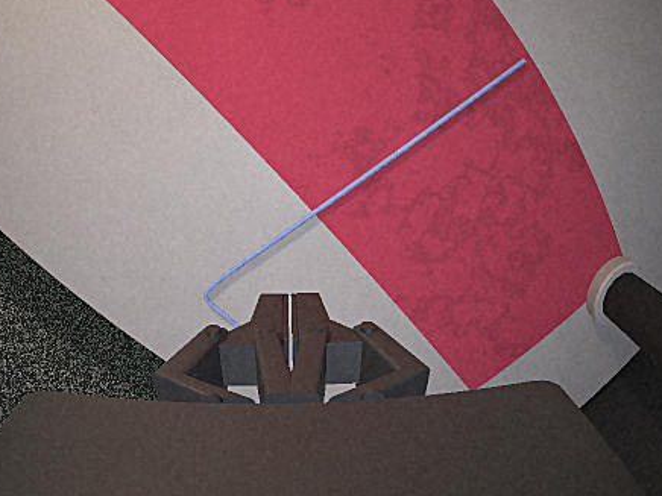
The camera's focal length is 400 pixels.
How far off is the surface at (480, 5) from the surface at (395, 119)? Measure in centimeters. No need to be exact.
approximately 14 cm
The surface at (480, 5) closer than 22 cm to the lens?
no
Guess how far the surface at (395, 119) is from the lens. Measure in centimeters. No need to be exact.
approximately 33 cm
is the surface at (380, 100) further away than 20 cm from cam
yes
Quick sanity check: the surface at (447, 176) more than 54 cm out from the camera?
no
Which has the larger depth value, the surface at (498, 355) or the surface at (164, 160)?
the surface at (498, 355)
